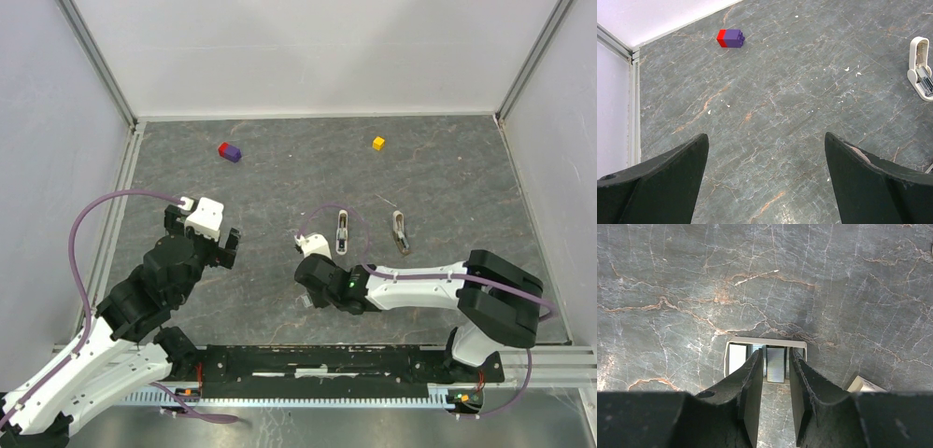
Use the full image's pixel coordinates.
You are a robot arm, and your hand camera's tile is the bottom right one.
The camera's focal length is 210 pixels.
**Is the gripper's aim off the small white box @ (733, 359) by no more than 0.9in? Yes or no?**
No

